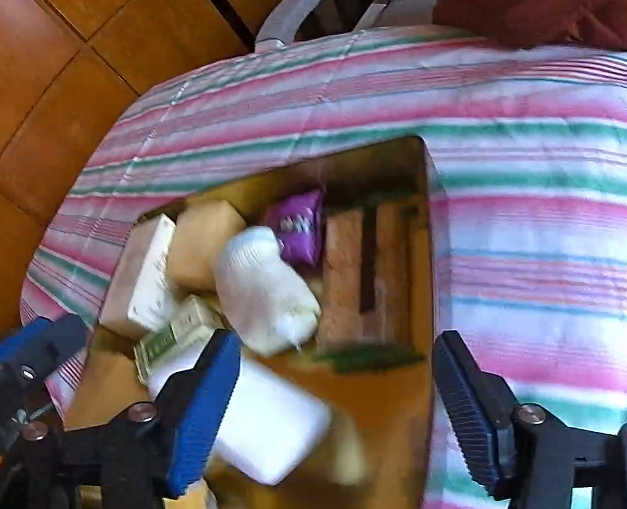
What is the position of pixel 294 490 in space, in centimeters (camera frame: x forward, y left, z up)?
(20.0, 1.3, -14.1)

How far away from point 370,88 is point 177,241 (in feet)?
0.721

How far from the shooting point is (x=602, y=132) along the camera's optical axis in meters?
0.197

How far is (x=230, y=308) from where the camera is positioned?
0.775 ft

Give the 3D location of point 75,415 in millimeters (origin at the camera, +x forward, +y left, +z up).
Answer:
(238, 184, -126)

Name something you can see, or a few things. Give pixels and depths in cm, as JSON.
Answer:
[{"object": "purple packet", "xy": [299, 226], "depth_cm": 25.8}, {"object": "sock", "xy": [261, 289], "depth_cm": 22.1}, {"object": "cracker pack", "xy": [365, 277], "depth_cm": 21.9}]

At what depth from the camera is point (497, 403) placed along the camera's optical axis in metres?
0.080

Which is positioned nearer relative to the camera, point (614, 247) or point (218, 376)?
point (218, 376)

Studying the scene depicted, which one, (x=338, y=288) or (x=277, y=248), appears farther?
(x=277, y=248)

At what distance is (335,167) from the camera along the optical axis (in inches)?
9.74

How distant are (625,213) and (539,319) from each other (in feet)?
0.287

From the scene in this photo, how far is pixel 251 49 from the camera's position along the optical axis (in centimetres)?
111.3

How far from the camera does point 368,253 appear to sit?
226 mm

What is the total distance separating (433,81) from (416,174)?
0.409ft

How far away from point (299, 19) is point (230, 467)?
676 millimetres

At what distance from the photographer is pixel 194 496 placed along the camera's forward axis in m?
0.187

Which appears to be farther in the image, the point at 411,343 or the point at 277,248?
the point at 277,248

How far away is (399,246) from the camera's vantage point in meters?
0.218
